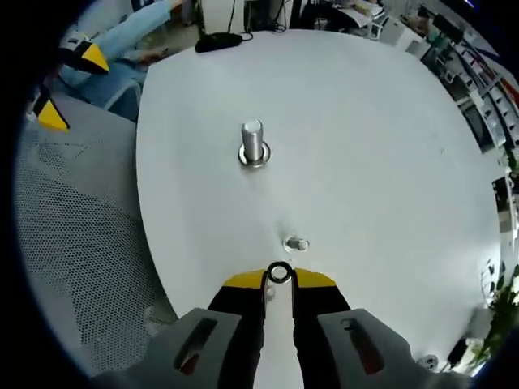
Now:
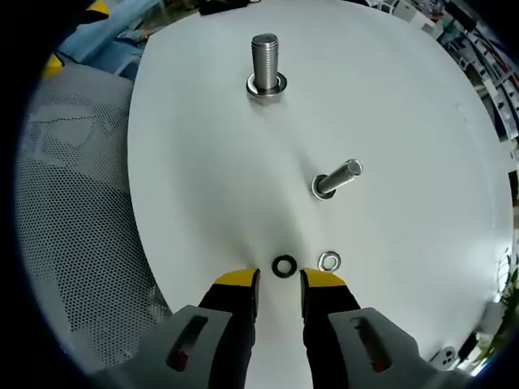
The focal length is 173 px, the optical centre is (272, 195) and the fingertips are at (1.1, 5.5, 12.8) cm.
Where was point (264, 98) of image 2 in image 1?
[252, 167]
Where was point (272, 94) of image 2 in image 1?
[259, 165]
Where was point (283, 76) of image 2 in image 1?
[268, 146]
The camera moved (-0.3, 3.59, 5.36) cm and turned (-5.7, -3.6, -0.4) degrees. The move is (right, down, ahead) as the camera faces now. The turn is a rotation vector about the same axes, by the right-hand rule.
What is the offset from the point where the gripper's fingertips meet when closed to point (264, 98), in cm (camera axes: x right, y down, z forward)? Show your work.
In image 1: (252, 167)
Lens distortion: too large to triangulate
Estimated depth ≈ 13.7 cm
Right of the camera ≈ -0.7 cm
Down from the camera ≈ -8.7 cm
Offset = (right, down, depth) - fingertips = (-0.7, -8.7, 13.7) - (1.1, 5.5, 12.8) = (-1.8, -14.2, 0.9) cm
If I closed now, would that point be between the fingertips? no
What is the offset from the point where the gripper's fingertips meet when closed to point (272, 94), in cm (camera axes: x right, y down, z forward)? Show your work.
In image 1: (259, 165)
Lens distortion: too large to triangulate
Estimated depth ≈ 13.3 cm
Right of the camera ≈ 0.1 cm
Down from the camera ≈ -8.9 cm
Offset = (right, down, depth) - fingertips = (0.1, -8.9, 13.3) - (1.1, 5.5, 12.8) = (-1.0, -14.4, 0.5) cm
If I closed now, would that point be between the fingertips? no
